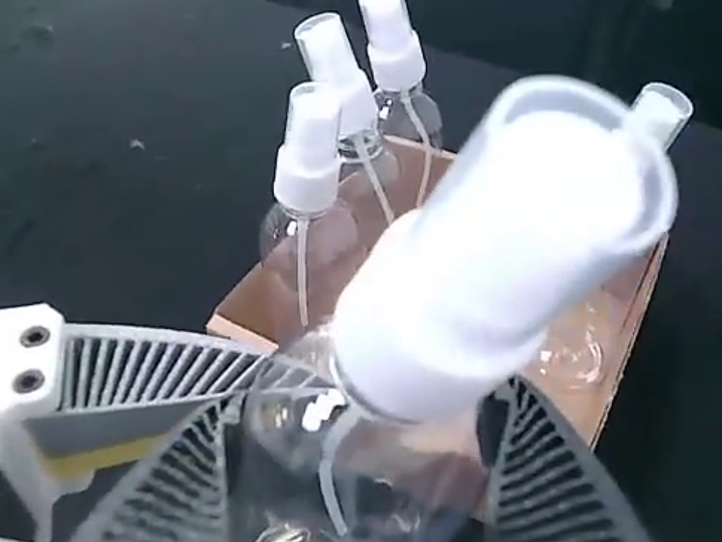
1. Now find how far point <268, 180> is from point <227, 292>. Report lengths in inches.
3.2 inches
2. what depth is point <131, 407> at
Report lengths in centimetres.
15.5 centimetres
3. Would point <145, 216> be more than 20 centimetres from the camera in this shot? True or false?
true
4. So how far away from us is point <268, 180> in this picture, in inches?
15.2 inches
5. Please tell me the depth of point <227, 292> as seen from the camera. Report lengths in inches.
13.3 inches
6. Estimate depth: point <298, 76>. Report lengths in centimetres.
45.0 centimetres
